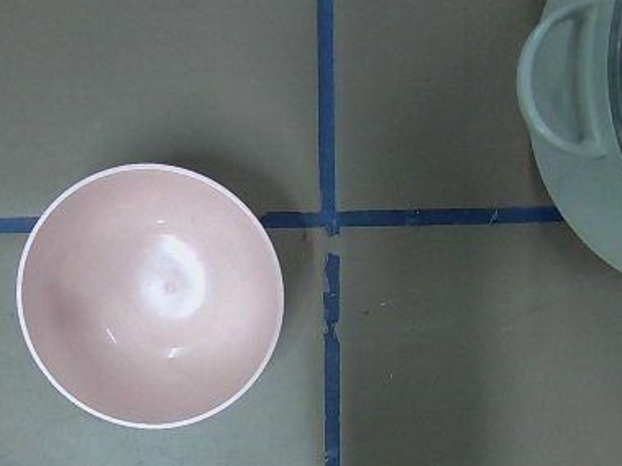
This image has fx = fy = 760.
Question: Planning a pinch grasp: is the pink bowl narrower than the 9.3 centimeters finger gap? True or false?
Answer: False.

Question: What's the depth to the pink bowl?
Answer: About 48.3 centimeters.

